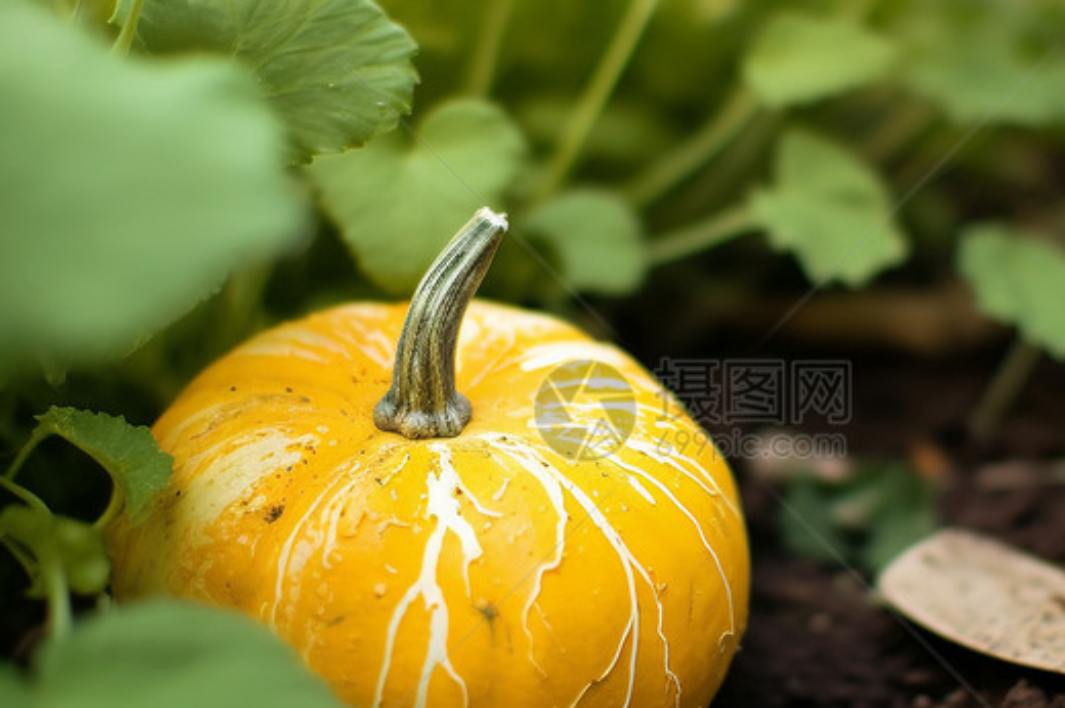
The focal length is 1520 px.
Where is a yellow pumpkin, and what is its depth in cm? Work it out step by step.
Pixel: (459, 537)
Edge pixels: (195, 383), (717, 684)
Size in the image = sqrt((717 - 195)**2 + (684 - 383)**2) = 603 px
Real size ~ 19.2 cm
Depth = focal length * real size / size in the image = 1520 * 19.2 / 603 = 48.4 cm
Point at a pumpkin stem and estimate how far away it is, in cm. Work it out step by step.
Pixel: (439, 336)
Edge pixels: (408, 436), (480, 209)
Size in the image = sqrt((480 - 408)**2 + (436 - 209)**2) = 238 px
Real size ~ 7.8 cm
Depth = focal length * real size / size in the image = 1520 * 7.8 / 238 = 49.8 cm
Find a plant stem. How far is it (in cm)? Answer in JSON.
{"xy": [621, 35], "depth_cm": 72.8}
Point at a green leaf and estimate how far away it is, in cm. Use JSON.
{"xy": [291, 43], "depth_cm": 49.1}
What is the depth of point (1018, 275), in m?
0.724
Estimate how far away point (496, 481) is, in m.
0.485
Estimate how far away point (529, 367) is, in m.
0.550
